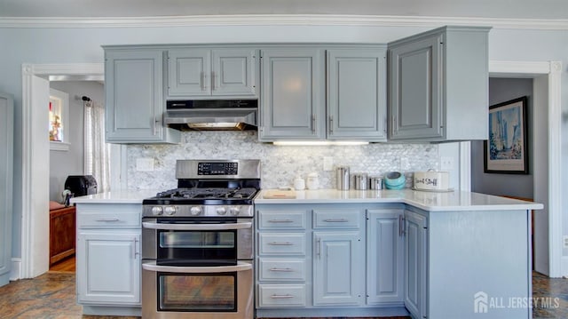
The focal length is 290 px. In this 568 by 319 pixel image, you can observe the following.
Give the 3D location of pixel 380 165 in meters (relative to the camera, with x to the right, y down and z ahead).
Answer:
(0.92, 0.06, 2.80)

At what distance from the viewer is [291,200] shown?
2.12 metres

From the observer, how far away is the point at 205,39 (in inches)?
111

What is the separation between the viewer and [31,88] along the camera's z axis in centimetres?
285

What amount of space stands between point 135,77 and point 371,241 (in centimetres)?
231

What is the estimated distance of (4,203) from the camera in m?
2.67

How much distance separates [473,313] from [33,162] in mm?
3894

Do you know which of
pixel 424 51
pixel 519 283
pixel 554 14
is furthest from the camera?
pixel 554 14

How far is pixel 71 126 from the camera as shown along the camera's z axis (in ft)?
13.9

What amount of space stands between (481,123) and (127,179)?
3.11m

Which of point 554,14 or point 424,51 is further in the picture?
point 554,14

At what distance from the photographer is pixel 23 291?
2.59m

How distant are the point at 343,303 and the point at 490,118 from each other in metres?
3.42

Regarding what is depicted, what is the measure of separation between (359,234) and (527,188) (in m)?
2.68

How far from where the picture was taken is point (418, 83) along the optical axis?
2.32 metres

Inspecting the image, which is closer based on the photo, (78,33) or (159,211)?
(159,211)

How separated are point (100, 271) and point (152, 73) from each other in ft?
5.26

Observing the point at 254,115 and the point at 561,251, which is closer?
the point at 254,115

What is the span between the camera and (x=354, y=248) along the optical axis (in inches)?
84.3

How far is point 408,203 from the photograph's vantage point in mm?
2047

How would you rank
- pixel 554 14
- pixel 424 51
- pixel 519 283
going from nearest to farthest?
pixel 519 283
pixel 424 51
pixel 554 14

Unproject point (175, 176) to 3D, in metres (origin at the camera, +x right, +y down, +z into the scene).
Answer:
(-1.03, 0.16, 2.77)

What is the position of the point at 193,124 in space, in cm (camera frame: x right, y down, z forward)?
(-76, -29, 245)
